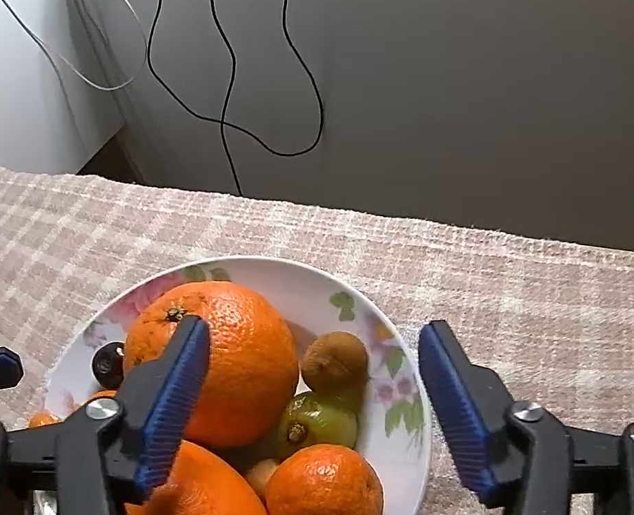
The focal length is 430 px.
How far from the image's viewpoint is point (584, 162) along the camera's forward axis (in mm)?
461

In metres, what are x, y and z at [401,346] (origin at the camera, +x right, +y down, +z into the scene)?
(0.034, 0.037, 0.168)

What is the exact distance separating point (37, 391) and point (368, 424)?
0.654 feet

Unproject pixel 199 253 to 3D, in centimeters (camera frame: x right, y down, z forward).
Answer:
(-7.6, -0.2, 27.0)

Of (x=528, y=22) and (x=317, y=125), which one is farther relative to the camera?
(x=317, y=125)

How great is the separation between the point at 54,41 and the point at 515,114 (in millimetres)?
668

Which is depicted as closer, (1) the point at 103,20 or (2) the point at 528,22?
(2) the point at 528,22

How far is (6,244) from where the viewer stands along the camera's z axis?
312mm

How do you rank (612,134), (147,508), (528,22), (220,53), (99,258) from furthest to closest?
1. (220,53)
2. (612,134)
3. (528,22)
4. (99,258)
5. (147,508)

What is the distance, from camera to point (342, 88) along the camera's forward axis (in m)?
0.505

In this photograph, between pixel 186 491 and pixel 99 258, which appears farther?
pixel 99 258

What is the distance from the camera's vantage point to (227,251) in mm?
268

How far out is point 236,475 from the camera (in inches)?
4.94

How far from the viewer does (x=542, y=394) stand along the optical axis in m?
0.173

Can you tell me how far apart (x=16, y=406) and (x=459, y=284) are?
276mm

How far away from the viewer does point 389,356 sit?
6.69 inches

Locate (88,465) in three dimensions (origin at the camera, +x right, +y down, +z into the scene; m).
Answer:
(-0.041, 0.040, 0.064)

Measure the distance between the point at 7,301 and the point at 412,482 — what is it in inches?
12.11

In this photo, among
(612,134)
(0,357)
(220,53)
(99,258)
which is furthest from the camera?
(220,53)

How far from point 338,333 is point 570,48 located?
0.421 m

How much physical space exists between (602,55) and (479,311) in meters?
0.369

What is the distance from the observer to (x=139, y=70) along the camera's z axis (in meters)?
0.577

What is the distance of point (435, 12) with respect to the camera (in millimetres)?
394
